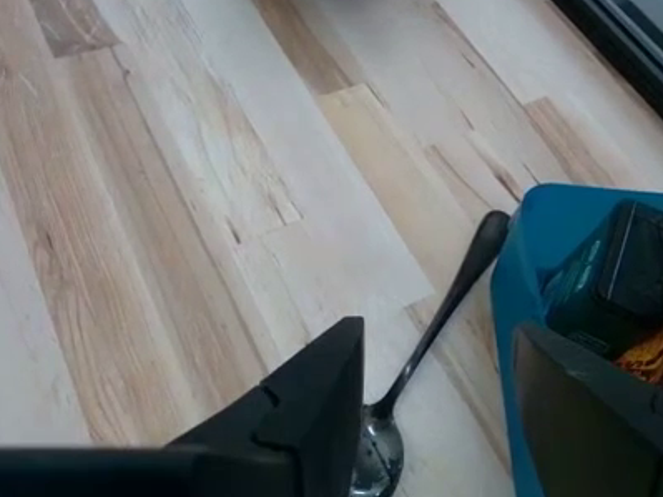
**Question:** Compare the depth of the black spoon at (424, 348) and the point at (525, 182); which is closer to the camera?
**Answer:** The black spoon at (424, 348)

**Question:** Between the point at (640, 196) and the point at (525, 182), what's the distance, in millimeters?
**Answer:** 89mm

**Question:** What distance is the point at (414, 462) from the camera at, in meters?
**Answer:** 0.246m

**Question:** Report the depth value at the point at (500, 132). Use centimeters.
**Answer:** 34.9cm

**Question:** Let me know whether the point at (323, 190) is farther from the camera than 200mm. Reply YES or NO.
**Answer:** YES

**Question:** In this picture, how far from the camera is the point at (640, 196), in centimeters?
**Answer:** 24.7cm

